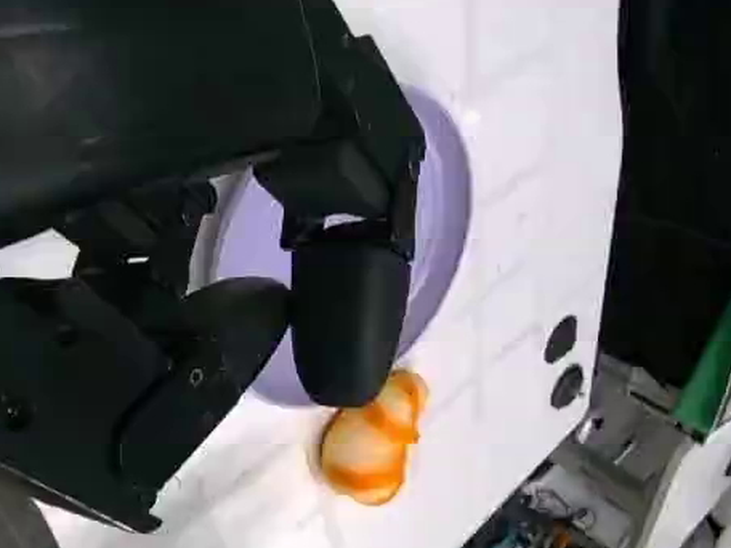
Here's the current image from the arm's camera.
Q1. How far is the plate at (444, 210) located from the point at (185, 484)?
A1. 241 millimetres

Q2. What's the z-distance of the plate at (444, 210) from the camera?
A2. 427 millimetres

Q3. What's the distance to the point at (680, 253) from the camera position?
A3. 895 millimetres

